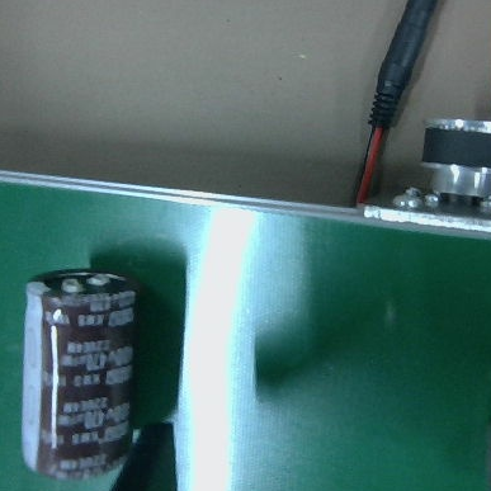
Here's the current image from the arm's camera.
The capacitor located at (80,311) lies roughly 7.6 centimetres from the fingertips.
